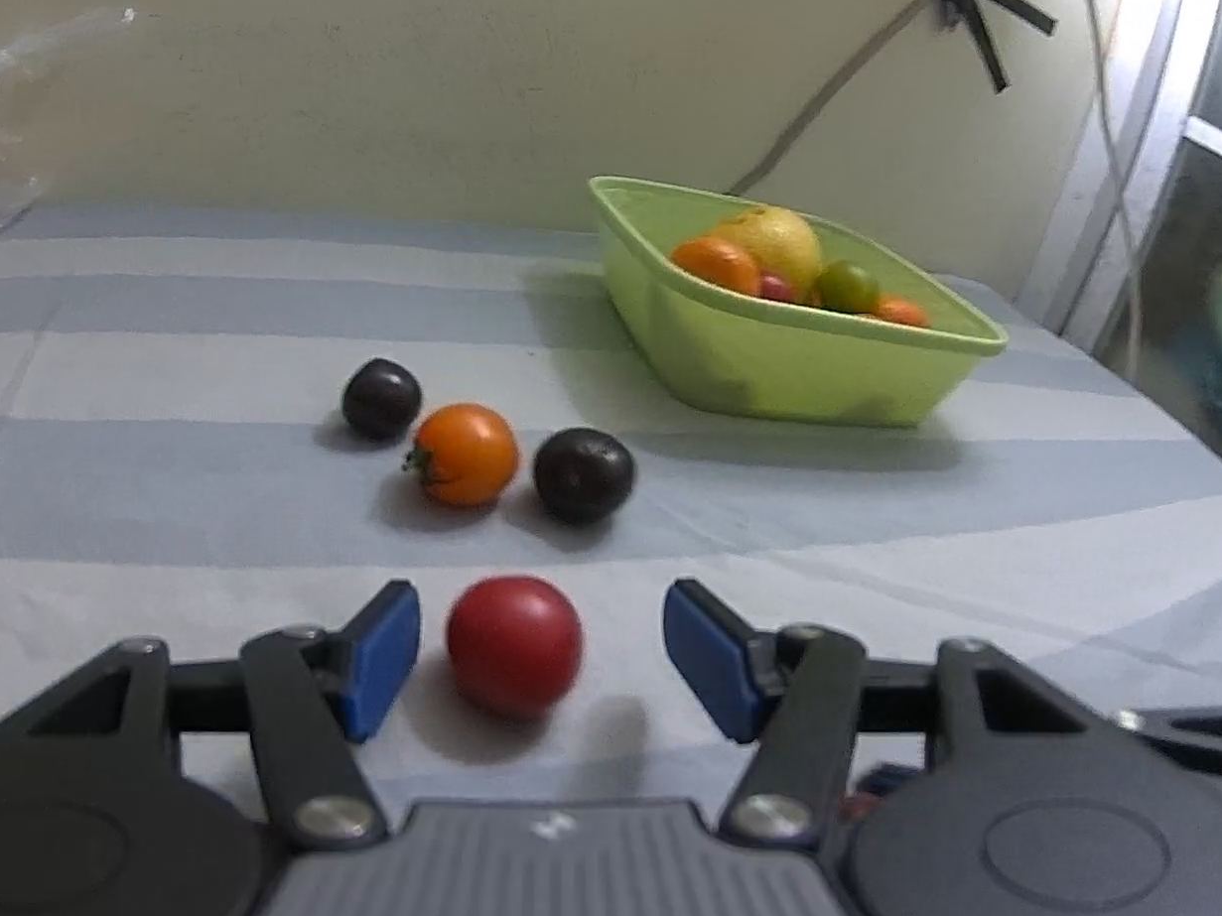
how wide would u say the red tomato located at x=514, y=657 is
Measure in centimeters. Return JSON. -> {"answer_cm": 2.8}
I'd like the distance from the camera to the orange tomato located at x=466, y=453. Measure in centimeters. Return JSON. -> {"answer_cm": 19.8}
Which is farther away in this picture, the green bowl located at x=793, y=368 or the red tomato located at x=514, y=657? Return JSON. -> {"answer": "green bowl"}
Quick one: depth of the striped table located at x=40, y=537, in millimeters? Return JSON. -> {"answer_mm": 159}
